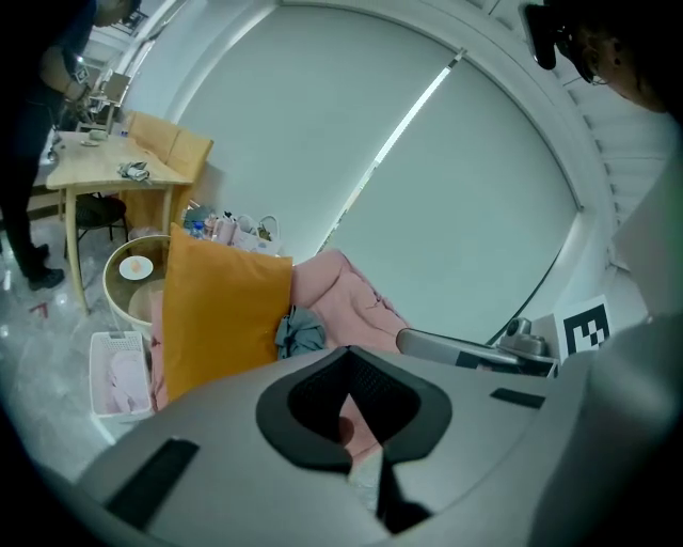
Length of the straight line joining the point at (270, 316) and the cloth near (300, 334)? Answer: about 4.1 inches
Length of the straight line joining the point at (211, 165) and the cushion near (219, 311)? Answer: about 46.2 inches
Length of the straight line joining the point at (238, 196) and the seat near (347, 292)? Answer: about 38.3 inches
Length of the straight line joining the point at (457, 310) and the point at (305, 280)? Answer: about 45.5 inches
Length of the straight line joining the point at (304, 235) and the point at (475, 228)? Answer: about 43.7 inches
Need depth of the cushion near (219, 311) from the camera. Answer: about 12.3 inches
Need depth of the cloth near (300, 334) from the camera. Answer: about 18.0 inches
